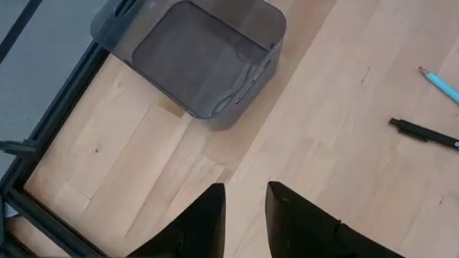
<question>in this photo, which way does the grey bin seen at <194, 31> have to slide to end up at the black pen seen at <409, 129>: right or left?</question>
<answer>right</answer>
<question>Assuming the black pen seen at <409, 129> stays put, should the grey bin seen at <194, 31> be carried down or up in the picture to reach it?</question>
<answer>down</answer>
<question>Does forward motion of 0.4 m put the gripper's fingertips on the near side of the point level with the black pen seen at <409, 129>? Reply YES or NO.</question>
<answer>NO</answer>
